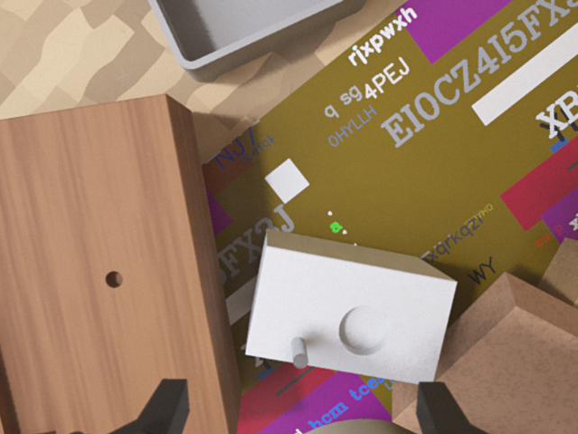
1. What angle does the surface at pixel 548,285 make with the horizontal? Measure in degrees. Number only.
90
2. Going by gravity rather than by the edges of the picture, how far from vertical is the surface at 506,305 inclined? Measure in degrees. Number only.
0
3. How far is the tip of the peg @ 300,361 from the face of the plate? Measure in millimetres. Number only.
19
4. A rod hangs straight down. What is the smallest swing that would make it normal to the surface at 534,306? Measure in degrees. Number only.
62
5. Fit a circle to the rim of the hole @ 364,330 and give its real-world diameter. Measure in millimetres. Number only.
24
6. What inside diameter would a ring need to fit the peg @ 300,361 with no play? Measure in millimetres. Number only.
7
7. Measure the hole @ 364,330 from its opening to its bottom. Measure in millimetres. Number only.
7
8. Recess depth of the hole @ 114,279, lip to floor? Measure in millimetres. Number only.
6
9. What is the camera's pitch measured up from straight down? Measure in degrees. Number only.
7
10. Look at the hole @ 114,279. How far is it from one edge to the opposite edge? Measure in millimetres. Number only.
7
